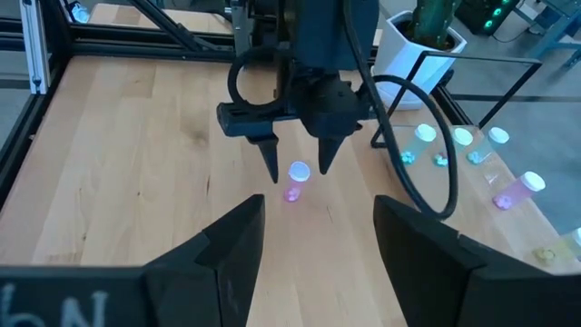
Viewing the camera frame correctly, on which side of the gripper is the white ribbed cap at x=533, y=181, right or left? right
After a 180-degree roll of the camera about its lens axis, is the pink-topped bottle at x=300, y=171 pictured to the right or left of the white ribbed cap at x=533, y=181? right
